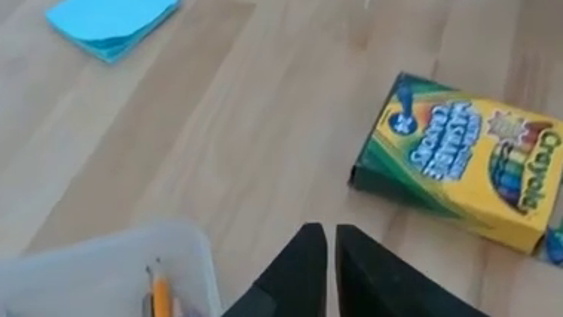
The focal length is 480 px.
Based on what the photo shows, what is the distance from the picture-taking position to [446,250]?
9.84 inches

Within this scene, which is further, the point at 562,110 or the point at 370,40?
the point at 370,40

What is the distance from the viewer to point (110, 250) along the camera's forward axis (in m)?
0.266

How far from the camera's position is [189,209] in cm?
27.7

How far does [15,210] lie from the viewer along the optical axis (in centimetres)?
28.6

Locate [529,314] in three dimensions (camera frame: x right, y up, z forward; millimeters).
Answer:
(120, -76, 229)

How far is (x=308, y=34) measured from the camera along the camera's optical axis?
13.64 inches

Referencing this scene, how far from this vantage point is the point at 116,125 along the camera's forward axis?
1.032 feet

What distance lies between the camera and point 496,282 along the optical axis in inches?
9.41

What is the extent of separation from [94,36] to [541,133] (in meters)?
0.301

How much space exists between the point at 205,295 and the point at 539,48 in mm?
269

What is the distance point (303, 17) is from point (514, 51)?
14.9 centimetres

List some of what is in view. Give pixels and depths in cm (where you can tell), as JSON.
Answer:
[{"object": "light-blue notepad", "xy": [115, 12], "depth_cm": 36.6}, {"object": "clear case", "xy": [63, 293]}, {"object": "crayon box", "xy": [471, 162], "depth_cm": 24.8}]

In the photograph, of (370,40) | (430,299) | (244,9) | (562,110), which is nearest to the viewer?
(430,299)

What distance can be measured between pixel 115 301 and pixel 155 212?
0.053 metres

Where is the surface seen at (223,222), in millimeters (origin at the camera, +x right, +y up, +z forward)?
(-32, -36, 270)

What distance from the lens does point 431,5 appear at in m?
0.353
